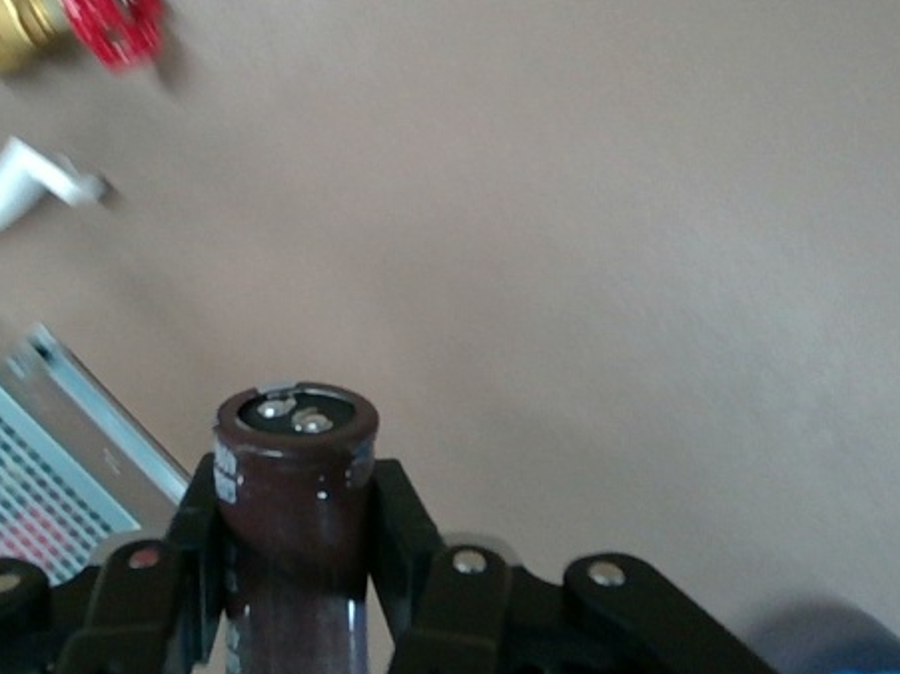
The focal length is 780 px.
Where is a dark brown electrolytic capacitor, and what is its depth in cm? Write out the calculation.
Position in the image: (296, 443)
Opposite edges: (230, 543), (364, 543)
Size in the image = 364 - 230 = 134 px
Physical size ≈ 2.3 cm
Distance = focal length * physical size / size in the image = 780 * 2.3 / 134 = 13.4 cm
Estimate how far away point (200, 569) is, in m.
0.124
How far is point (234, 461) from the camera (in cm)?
12.9
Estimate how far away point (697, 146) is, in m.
0.277
